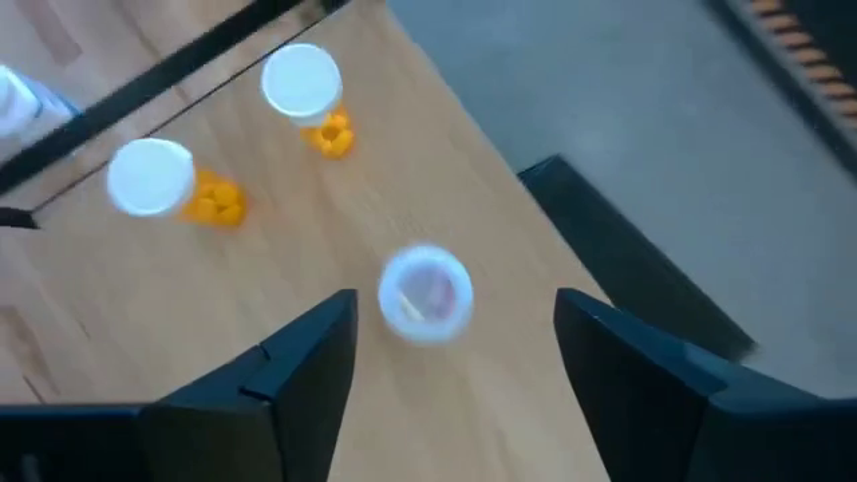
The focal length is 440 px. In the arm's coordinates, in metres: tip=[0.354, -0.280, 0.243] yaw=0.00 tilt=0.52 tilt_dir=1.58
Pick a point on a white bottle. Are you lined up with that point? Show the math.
White bottle: at (36, 111)
Where the gripper would land: (454, 317)
Gap right in the picture: about -0.286 m
Gap up in the picture: about 0.139 m
Picture right, in the arm's axes = (cos(yaw), sin(yaw)) = (cos(0.00), sin(0.00)) = (1.000, 0.000)
Picture up, in the arm's axes = (-sin(yaw), cos(yaw)) = (0.000, 1.000)
Move = gap right * picture right + gap up * picture up = -0.286 * (1.000, 0.000) + 0.139 * (0.000, 1.000) = (-0.286, 0.139) m
Target = tip + move = (0.354, -0.280) + (-0.286, 0.139) = (0.068, -0.141) m
Distance to move = sqrt((-0.286)^2 + 0.139^2) = 0.318 m
Lined up (within 0.02 m)? 0.318 >= 0.02, so no
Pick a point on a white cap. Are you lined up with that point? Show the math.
White cap: at (301, 81)
Where the gripper would land: (454, 317)
Gap right in the picture: about -0.056 m
Gap up in the picture: about 0.081 m
Picture right, in the arm's axes = (cos(yaw), sin(yaw)) = (cos(0.00), sin(0.00)) = (1.000, 0.000)
Picture up, in the arm's axes = (-sin(yaw), cos(yaw)) = (0.000, 1.000)
Move = gap right * picture right + gap up * picture up = -0.056 * (1.000, 0.000) + 0.081 * (0.000, 1.000) = (-0.056, 0.081) m
Target = tip + move = (0.354, -0.280) + (-0.056, 0.081) = (0.298, -0.199) m
Distance to move = sqrt((-0.056)^2 + 0.081^2) = 0.098 m
Lined up (within 0.02 m)? 0.098 >= 0.02, so no
